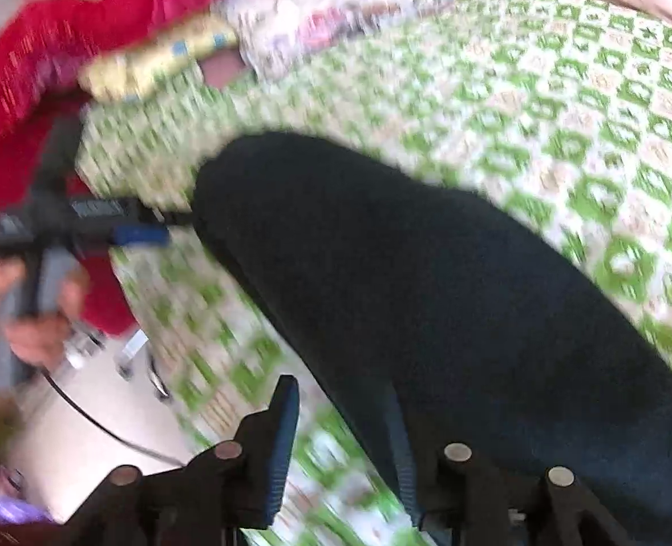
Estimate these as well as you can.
How far into the scene is the point at (395,277), counting from the camera? Roughly is fine.
Answer: about 0.18 metres
I'm trying to figure out if the point at (349,504) or the point at (179,29) is closer to the camera. Which?
Answer: the point at (349,504)
Between the point at (156,524) and the point at (179,29), what's the distance? Roughly is fine.
Answer: about 0.70 metres
Please tell me whether the point at (156,524) or the point at (468,407) is farther from the camera.
Answer: the point at (468,407)
Checking: how far is the point at (330,532) from my camera right now? Roughly is fine.
Answer: about 0.15 metres
Say the depth of the point at (417,146). Roughly is fine.
Answer: about 0.29 metres
